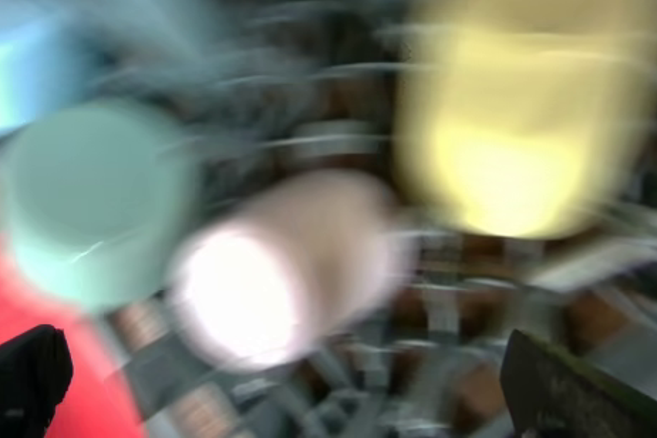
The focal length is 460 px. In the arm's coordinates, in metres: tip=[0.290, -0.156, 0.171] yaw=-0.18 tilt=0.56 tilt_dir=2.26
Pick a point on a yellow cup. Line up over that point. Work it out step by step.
Yellow cup: at (529, 83)
Spot straight below the gripper: (419, 222)
Gap right in the image ≈ 0.048 m
Gap up in the image ≈ 0.066 m
Image right, in the arm's axes = (cos(yaw), sin(yaw)) = (cos(-0.18), sin(-0.18)) = (0.984, -0.179)
Image up, in the arm's axes = (-sin(yaw), cos(yaw)) = (0.179, 0.984)
Move = gap right · image right + gap up · image up = 0.048 · (0.984, -0.179) + 0.066 · (0.179, 0.984) = (0.059, 0.056) m
New position = tip + move = (0.290, -0.156) + (0.059, 0.056) = (0.349, -0.100) m
Distance to move = √(0.059² + 0.056²) = 0.081 m
Lined up before the move (within 0.02 m)? 0.081 ≥ 0.02, so no
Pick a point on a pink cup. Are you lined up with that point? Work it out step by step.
Pink cup: at (286, 275)
Spot straight below the gripper: (419, 222)
Gap right in the image ≈ -0.027 m
Gap up in the image ≈ -0.003 m
Image right, in the arm's axes = (cos(yaw), sin(yaw)) = (cos(-0.18), sin(-0.18)) = (0.984, -0.179)
Image up, in the arm's axes = (-sin(yaw), cos(yaw)) = (0.179, 0.984)
Move = gap right · image right + gap up · image up = -0.027 · (0.984, -0.179) + (-0.003) · (0.179, 0.984) = (-0.027, 0.002) m
New position = tip + move = (0.290, -0.156) + (-0.027, 0.002) = (0.263, -0.154) m
Distance to move = √((-0.027)² + 0.002²) = 0.027 m
Lined up (within 0.02 m)? 0.027 ≥ 0.02, so no
